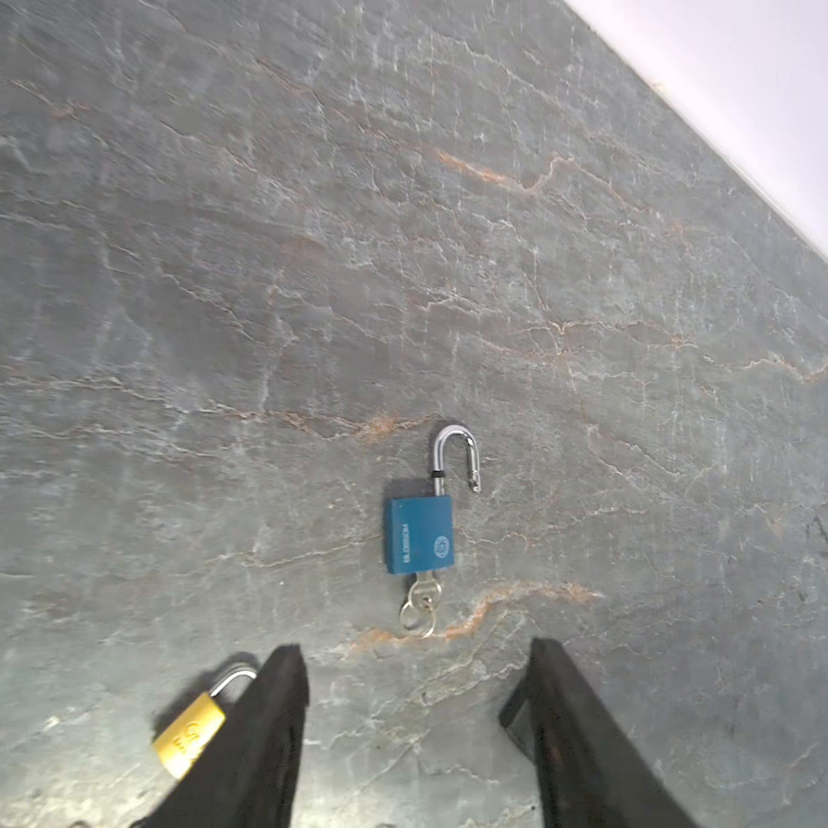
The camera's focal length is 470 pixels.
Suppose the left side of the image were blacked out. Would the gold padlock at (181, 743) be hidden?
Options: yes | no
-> yes
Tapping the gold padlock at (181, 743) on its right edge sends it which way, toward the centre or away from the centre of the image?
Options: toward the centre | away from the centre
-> away from the centre
